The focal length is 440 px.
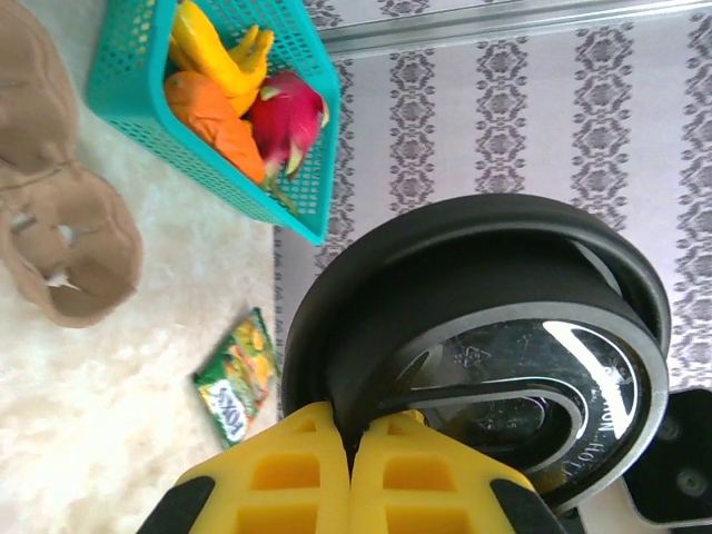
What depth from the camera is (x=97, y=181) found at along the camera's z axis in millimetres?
329

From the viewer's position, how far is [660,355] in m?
0.082

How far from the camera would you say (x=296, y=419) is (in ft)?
0.275

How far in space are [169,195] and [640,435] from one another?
0.465 m

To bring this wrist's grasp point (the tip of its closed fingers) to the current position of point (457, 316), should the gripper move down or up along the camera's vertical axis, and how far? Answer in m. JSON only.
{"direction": "up", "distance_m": 0.027}

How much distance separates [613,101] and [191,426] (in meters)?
0.700

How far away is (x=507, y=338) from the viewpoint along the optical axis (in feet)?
0.265

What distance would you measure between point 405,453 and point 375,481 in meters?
0.010

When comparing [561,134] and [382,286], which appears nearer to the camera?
[382,286]

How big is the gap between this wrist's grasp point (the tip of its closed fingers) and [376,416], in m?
0.012

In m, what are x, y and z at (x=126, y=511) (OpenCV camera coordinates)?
(-0.213, 0.230, 0.415)

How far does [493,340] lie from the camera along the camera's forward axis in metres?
0.081

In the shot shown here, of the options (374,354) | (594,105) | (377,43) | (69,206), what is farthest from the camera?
(377,43)

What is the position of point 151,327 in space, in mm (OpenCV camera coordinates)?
(-201, 58, 445)

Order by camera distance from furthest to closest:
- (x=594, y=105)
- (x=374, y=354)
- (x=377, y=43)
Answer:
(x=377, y=43) > (x=594, y=105) > (x=374, y=354)

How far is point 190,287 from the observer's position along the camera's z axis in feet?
1.646

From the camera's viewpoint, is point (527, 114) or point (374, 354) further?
point (527, 114)

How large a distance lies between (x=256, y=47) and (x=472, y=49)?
0.336m

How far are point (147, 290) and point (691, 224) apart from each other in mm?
689

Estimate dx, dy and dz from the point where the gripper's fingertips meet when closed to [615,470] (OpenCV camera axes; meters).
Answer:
(0.060, 0.011, 0.005)

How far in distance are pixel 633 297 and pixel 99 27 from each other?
45.0 cm

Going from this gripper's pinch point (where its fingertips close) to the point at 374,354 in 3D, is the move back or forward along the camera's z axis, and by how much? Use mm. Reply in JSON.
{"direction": "back", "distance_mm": 18}

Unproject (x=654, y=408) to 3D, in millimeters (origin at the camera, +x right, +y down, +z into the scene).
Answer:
(63, 29, 89)

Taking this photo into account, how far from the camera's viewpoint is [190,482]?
63mm

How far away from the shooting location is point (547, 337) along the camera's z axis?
0.081 meters

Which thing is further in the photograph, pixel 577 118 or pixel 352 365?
pixel 577 118

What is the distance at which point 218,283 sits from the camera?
0.552 metres
